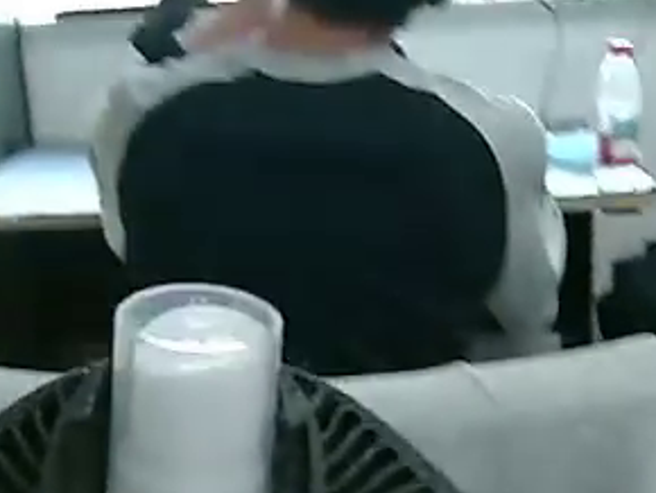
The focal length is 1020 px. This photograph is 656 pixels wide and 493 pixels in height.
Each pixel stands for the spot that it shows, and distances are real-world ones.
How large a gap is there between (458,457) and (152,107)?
45.7 cm

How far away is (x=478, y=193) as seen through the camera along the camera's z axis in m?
0.83

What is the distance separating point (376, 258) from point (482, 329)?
12.7cm

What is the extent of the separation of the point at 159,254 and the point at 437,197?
23.1cm

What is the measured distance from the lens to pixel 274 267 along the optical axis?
2.690 ft

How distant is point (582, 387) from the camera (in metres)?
0.48

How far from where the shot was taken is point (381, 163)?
81.1 centimetres

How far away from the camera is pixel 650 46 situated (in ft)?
6.32

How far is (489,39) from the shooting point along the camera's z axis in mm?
1890

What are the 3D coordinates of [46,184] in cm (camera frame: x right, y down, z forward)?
(-44.4, -9.8, 157.8)

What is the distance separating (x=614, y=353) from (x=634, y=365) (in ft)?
0.04

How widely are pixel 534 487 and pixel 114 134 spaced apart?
0.51 m

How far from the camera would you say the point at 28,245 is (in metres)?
1.55

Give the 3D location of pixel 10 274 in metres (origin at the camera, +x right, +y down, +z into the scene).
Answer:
(-0.486, 0.044, 1.528)

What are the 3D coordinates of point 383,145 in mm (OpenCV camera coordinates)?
(44, -80, 811)

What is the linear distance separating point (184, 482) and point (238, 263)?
69.8 cm

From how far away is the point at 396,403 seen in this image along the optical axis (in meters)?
0.48

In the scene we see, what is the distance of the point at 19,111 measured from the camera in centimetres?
171.3

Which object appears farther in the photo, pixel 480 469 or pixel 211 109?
pixel 211 109
